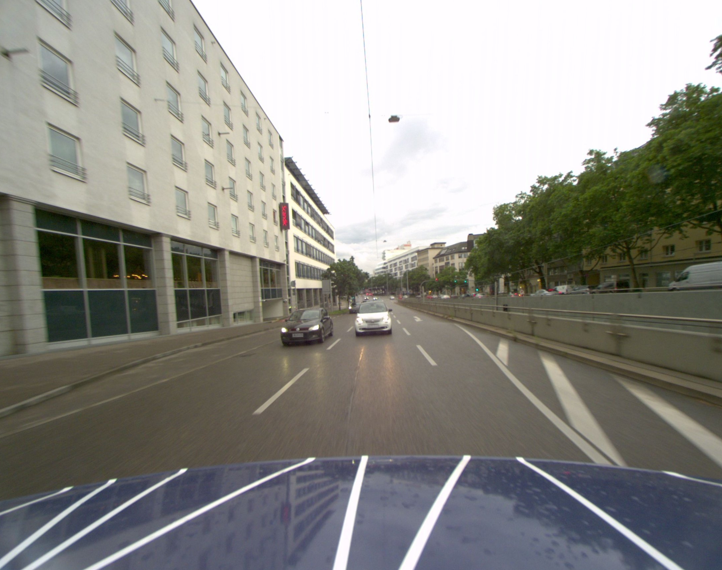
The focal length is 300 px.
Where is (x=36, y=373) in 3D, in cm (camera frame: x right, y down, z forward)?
(-789, 218, 736)

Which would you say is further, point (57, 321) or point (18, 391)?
point (57, 321)

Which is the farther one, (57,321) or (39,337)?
(57,321)

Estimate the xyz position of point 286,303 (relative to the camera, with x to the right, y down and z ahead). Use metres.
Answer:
(-8.92, 2.36, 36.42)

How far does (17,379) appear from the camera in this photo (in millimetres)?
6823

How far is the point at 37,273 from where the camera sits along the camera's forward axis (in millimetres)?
10081

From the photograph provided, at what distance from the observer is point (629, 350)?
559cm

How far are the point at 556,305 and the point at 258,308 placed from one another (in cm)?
2504

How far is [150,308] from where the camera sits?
50.8ft

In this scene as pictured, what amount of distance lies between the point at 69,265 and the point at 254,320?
53.3 feet

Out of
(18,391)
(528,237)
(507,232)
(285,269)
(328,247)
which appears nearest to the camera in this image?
(18,391)

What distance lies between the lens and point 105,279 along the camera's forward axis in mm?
13714

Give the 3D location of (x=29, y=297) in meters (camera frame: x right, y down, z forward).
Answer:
(-10.55, 0.43, 9.81)

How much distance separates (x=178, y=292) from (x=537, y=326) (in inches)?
714

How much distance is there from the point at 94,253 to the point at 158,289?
3215 millimetres

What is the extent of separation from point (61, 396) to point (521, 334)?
1195 cm

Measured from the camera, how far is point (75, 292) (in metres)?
11.8

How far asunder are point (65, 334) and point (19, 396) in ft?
23.7

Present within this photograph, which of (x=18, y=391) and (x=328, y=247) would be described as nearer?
(x=18, y=391)

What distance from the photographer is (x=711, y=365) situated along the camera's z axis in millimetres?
4144

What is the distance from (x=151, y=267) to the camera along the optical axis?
15861 millimetres

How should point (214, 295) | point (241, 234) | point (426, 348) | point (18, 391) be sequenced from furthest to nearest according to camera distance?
point (241, 234) → point (214, 295) → point (426, 348) → point (18, 391)

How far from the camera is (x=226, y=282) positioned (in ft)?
73.3
